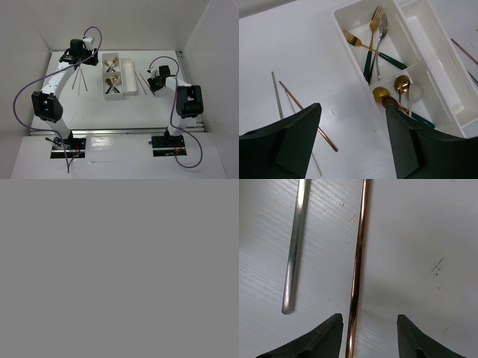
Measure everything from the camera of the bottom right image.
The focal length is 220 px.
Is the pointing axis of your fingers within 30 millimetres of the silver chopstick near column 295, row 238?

no

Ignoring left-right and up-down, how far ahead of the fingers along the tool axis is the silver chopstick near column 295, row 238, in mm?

about 45 millimetres

